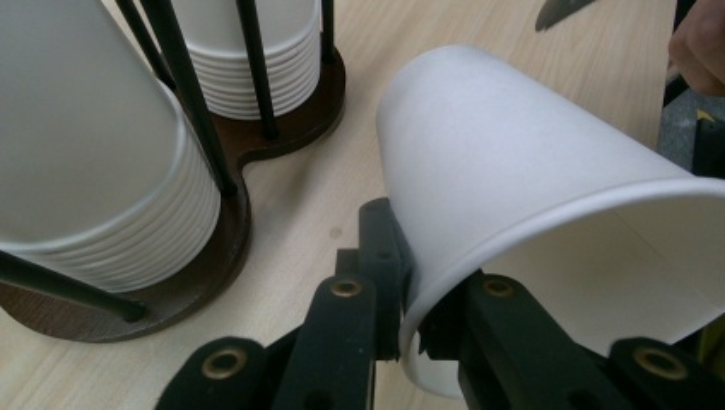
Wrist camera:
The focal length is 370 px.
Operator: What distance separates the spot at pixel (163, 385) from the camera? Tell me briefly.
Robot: It's 15.1 cm away.
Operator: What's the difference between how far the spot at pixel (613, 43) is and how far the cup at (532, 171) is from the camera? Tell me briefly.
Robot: It's 20.4 cm farther away.
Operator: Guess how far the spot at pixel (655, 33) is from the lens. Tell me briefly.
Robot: Looks like 28.7 cm.
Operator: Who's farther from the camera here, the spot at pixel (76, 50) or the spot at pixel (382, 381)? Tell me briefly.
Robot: The spot at pixel (382, 381), by depth.
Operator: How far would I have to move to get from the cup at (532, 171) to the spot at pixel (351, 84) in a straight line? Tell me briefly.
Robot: I get 18.0 cm.
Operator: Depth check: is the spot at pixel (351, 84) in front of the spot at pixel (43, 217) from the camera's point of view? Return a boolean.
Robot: false
